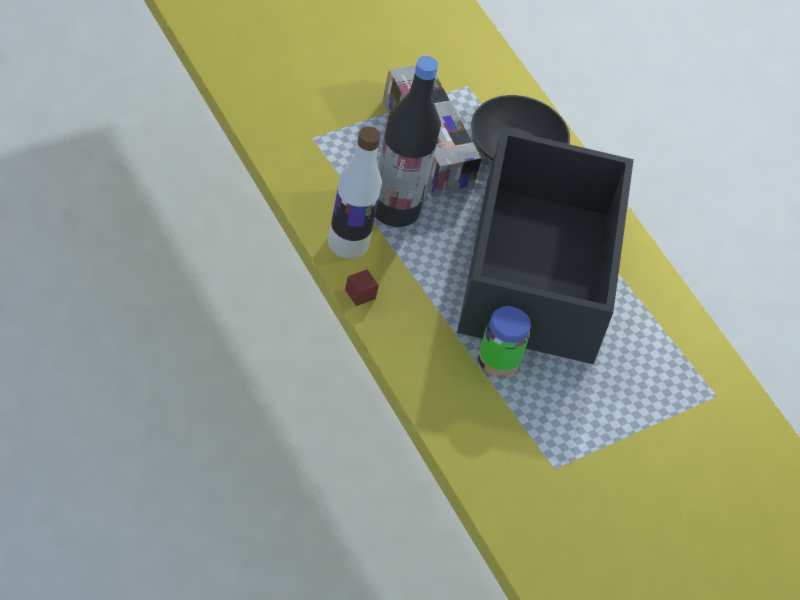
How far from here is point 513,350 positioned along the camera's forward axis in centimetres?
265.9

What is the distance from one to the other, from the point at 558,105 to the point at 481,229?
1264mm

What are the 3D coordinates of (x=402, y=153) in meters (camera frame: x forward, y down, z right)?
(2.739, -0.208, 0.004)

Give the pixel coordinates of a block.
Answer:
(361, 287)

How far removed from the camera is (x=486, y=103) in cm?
299.8

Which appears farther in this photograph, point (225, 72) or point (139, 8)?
point (139, 8)

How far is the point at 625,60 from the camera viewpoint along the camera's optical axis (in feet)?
13.315

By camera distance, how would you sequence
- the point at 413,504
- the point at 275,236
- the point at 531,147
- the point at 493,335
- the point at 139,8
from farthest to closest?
the point at 139,8, the point at 275,236, the point at 413,504, the point at 531,147, the point at 493,335

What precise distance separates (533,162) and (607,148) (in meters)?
1.039

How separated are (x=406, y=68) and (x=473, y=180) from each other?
0.693ft

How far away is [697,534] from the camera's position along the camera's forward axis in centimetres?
259.6

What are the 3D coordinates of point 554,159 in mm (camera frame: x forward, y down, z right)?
(2864, -208, 229)

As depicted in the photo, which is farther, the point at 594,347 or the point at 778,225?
the point at 778,225

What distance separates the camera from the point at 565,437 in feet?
8.739

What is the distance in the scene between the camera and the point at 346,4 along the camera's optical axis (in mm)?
3144

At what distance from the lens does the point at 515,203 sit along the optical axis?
9.581ft

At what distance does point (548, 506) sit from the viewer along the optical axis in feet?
8.491

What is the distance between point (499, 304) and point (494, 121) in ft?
1.414
